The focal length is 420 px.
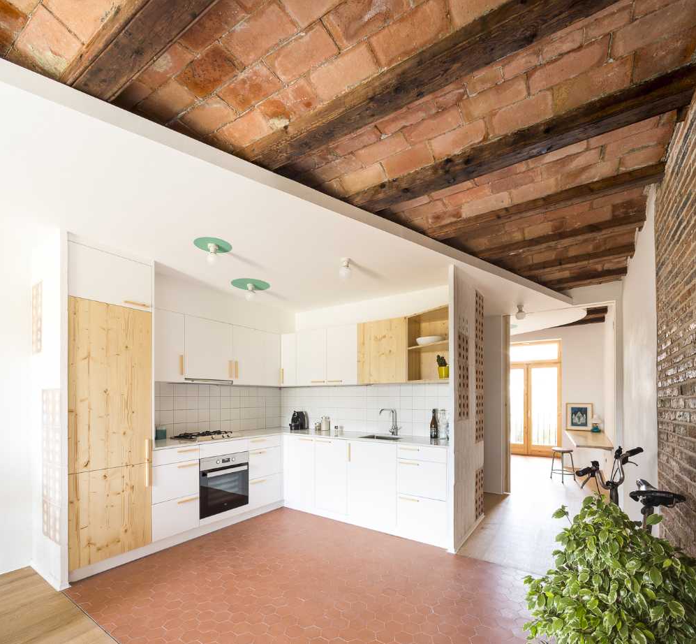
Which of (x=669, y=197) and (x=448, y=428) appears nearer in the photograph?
(x=669, y=197)

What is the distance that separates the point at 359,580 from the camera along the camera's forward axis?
3.09 m

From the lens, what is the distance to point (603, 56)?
5.24 feet

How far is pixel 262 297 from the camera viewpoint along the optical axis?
4.93 m

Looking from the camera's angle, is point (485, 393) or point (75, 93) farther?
point (485, 393)

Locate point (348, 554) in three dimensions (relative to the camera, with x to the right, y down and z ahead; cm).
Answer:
(1, 195, 353)

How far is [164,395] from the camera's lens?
4310 millimetres

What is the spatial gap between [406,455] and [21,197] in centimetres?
348

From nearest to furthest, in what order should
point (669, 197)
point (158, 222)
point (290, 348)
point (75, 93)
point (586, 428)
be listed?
point (75, 93) < point (669, 197) < point (158, 222) < point (290, 348) < point (586, 428)

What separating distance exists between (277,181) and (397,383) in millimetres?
2766

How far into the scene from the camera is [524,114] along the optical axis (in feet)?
6.28

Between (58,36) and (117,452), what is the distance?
9.18 ft

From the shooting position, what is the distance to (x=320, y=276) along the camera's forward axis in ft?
13.3

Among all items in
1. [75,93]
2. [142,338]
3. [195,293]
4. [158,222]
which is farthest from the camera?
[195,293]

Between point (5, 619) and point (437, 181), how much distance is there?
3.71 m

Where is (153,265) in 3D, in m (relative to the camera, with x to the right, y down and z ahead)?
(-1.70, -0.49, 3.69)

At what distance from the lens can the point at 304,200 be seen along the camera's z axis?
2418 mm

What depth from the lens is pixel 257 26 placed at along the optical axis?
4.82ft

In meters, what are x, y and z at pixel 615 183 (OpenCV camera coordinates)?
(1.58, -0.82, 2.49)

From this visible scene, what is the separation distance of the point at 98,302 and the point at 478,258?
323 centimetres

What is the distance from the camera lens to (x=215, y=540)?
385 centimetres

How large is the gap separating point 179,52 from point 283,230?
140cm

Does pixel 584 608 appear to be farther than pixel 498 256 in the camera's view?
No
